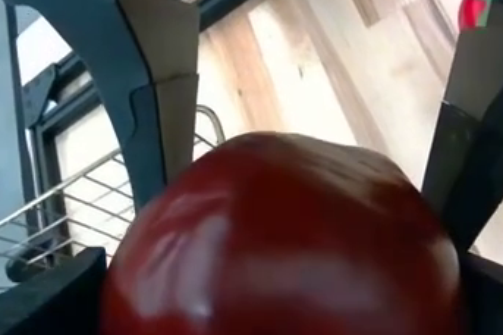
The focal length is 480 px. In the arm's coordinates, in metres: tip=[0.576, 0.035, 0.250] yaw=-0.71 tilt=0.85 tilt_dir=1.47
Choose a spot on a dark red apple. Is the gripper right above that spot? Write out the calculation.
Dark red apple: at (282, 282)
Going straight down, the gripper lands at: (276, 268)
Offset right in the image ≈ 0.019 m
Offset up in the image ≈ -0.008 m
Image right, in the arm's axes = (cos(yaw), sin(yaw)) = (cos(-0.71), sin(-0.71)) = (0.758, -0.652)
Image up, in the arm's axes = (-sin(yaw), cos(yaw)) = (0.652, 0.758)
Move = offset right * image right + offset up * image up = 0.019 * (0.758, -0.652) + (-0.008) * (0.652, 0.758) = (0.009, -0.018) m
New position = tip + move = (0.576, 0.035) + (0.009, -0.018) = (0.585, 0.017) m
Length of the move = sqrt(0.009^2 + (-0.018)^2) = 0.02012 m
Lined up (within 0.02 m)? 0.02012 >= 0.02, so no
